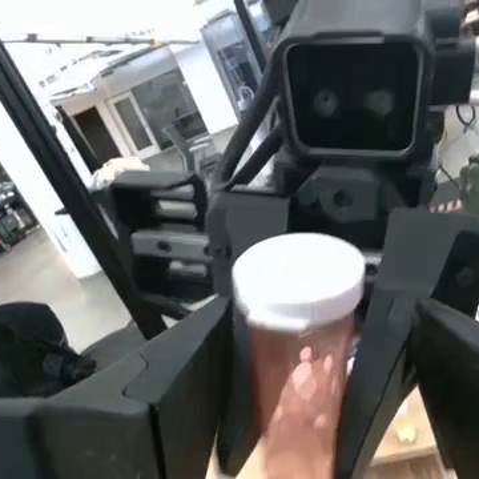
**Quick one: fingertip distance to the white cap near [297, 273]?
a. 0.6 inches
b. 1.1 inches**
b. 1.1 inches

